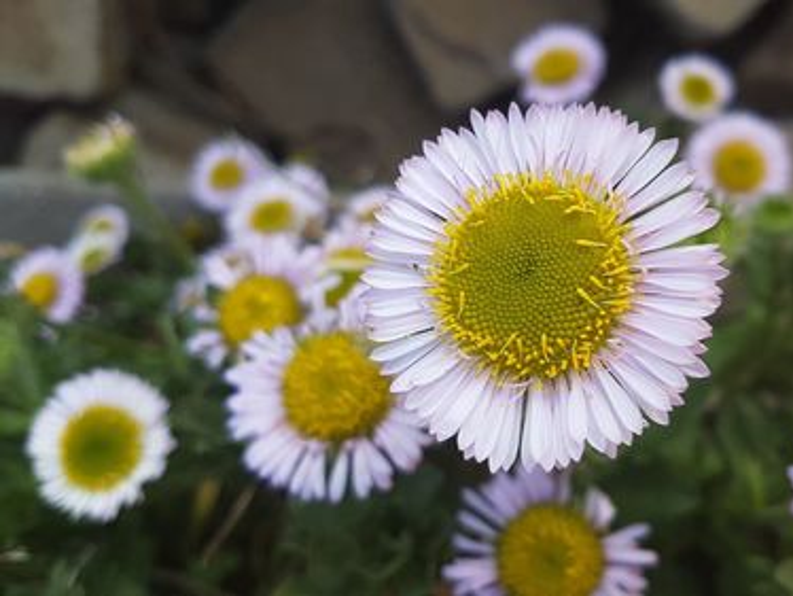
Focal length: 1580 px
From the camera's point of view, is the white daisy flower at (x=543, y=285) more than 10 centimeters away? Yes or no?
yes
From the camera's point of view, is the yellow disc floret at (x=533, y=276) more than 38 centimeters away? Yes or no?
no
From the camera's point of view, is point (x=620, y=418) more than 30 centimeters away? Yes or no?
no
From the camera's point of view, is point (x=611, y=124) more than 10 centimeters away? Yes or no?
yes
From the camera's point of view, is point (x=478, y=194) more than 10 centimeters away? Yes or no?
yes
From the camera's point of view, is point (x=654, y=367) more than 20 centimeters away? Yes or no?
no
